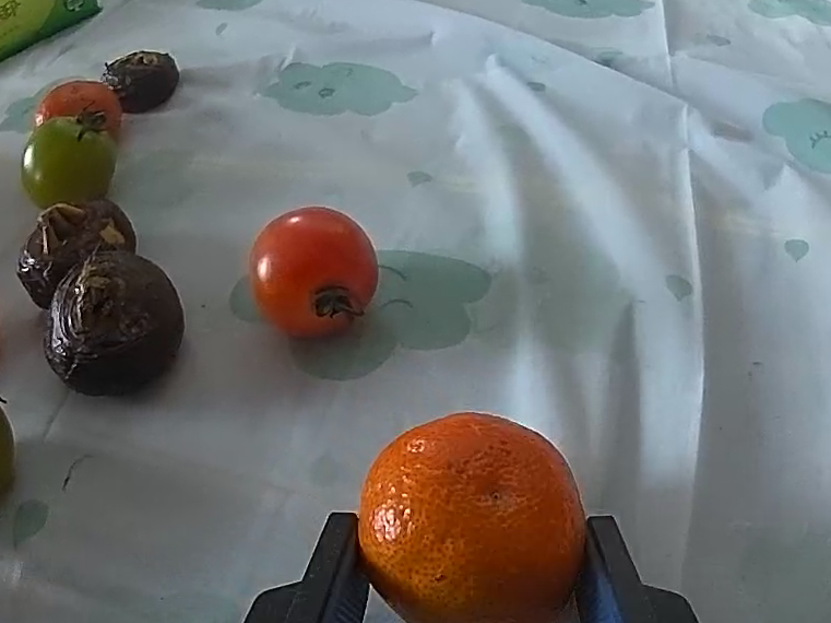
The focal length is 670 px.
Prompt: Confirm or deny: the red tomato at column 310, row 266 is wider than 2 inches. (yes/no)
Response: No.

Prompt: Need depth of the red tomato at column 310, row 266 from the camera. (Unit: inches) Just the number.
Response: 5.9

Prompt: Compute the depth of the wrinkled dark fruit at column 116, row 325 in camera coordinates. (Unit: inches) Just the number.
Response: 5.9

